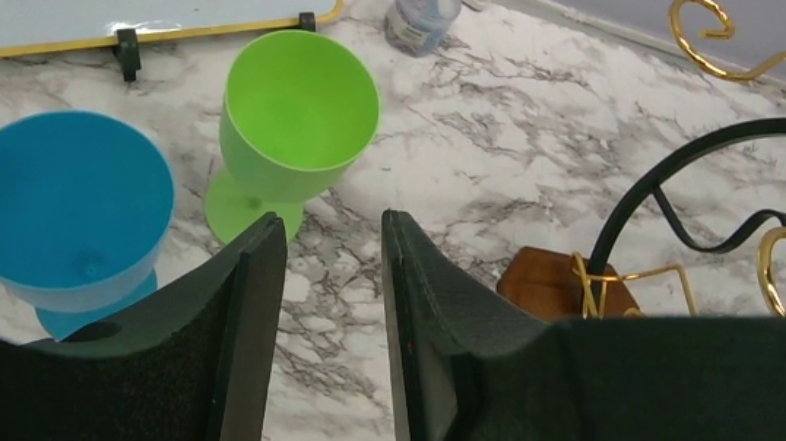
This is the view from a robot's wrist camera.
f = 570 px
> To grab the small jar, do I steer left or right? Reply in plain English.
Right, that's it.
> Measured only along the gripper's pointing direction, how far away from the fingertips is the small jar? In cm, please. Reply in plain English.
Still 33.6 centimeters.
